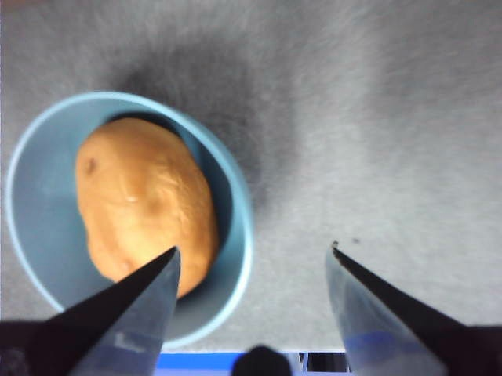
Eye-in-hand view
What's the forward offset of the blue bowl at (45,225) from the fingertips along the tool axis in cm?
5.0 centimetres or so.
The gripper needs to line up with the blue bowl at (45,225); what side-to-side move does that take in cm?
Estimate: 10.9 centimetres to the left.
